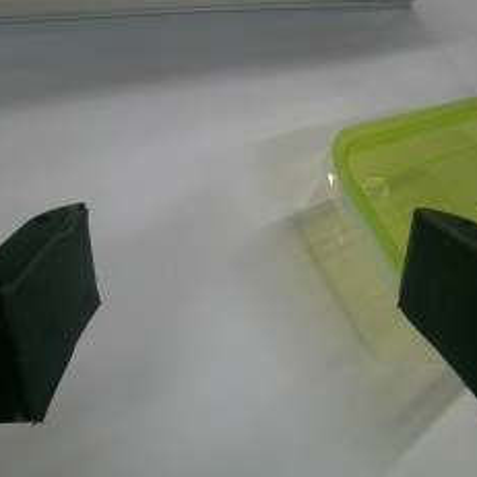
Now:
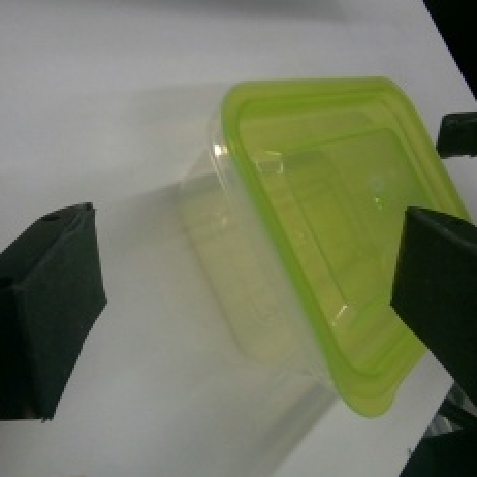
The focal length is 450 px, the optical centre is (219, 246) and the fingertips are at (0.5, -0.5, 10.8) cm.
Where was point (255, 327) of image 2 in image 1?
[377, 327]
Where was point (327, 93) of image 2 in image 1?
[423, 122]
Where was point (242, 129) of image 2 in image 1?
[350, 161]
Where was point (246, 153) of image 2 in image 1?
[355, 181]
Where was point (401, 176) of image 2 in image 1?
out of view
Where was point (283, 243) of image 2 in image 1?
[395, 250]
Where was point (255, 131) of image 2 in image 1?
[362, 161]
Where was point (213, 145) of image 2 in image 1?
[328, 176]
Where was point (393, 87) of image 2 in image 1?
out of view
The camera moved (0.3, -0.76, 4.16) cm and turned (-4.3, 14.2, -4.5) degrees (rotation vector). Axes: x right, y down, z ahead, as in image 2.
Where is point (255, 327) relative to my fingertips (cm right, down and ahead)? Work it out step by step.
Match in image 1: (377, 327)
Lens distortion: small
With the camera's turn undone = (377, 327) rotated by (4.3, -14.2, 4.5) degrees = (254, 296)
Disparity in y = 296 - 327 = -31 px
Pixels from centre = 296 - 246 = 50 px
Depth = (focal length * move down - pixels from centre * move ahead) / disparity = (450 * (-0.76) - 50 * 4.16) / (-31) = (-342 - 208) / (-31) = -550 / (-31) = 17.7 cm
Right of the camera = (x - centre x) * depth / focal length = (255 - 219) * 17.7 / 450 = 1.4 cm
Down from the camera = (y - centre y) * depth / focal length = (327 - 246) * 17.7 / 450 = 3.2 cm
From the fingertips = (right, down, depth) - fingertips = (1.4, 3.2, 17.7) - (0.5, -0.5, 10.8) = (0.9, 3.7, 6.9) cm
Would the fingertips close on that exact spot? no
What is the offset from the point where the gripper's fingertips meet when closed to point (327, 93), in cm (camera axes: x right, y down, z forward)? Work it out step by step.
Match in image 1: (423, 122)
Lens distortion: small, but the shift is too small to rely on once the turn is undone
Depth ~ 18.4 cm
Right of the camera = (x - centre x) * depth / focal length = (327 - 219) * 18.4 / 450 = 4.4 cm
Down from the camera = (y - centre y) * depth / focal length = (93 - 246) * 18.4 / 450 = -6.3 cm
From the fingertips = (right, down, depth) - fingertips = (4.4, -6.3, 18.4) - (0.5, -0.5, 10.8) = (3.9, -5.8, 7.6) cm
Would the fingertips close on that exact spot? no
